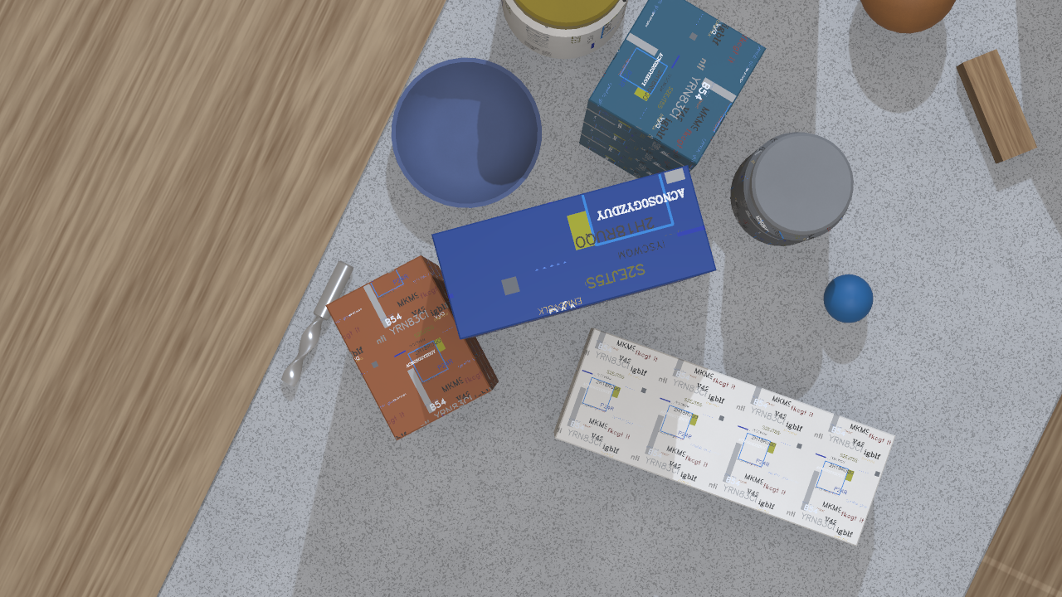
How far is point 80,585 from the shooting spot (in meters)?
1.823

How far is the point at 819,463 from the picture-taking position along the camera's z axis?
1.032 m

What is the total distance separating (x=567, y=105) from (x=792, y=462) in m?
0.290

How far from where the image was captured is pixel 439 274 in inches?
41.18

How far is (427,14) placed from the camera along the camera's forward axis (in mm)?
1832

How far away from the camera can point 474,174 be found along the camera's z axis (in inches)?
43.34

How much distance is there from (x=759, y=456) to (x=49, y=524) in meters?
1.070

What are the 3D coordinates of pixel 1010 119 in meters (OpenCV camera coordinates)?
(0.328, -0.122, 1.085)

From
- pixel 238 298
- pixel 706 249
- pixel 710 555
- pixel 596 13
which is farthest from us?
pixel 238 298

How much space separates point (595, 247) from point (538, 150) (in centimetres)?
21.5

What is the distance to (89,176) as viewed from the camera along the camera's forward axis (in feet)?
6.007

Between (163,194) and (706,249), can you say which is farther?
(163,194)

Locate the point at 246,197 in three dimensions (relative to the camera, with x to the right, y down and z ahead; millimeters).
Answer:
(-329, -116, 1829)

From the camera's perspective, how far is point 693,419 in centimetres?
103.3

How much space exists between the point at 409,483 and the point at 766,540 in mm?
250

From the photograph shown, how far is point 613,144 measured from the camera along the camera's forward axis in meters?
1.009

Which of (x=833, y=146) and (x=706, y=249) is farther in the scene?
(x=833, y=146)
